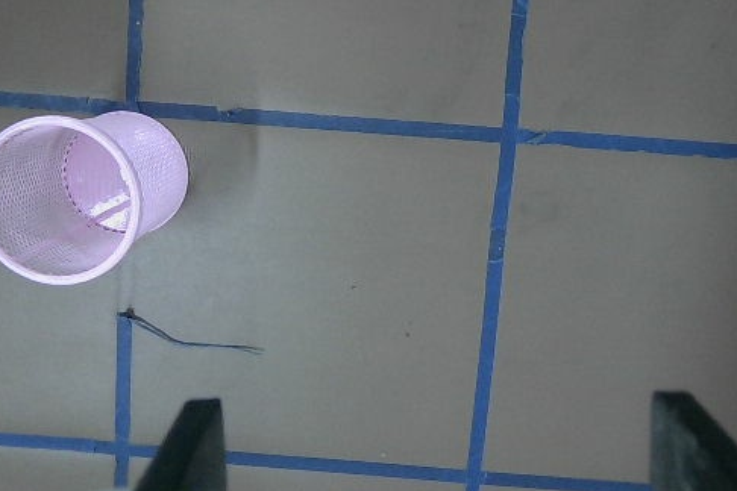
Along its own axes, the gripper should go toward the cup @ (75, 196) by 21.3 cm left and 0.5 cm up.
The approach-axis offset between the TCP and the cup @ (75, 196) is 30.0 cm.
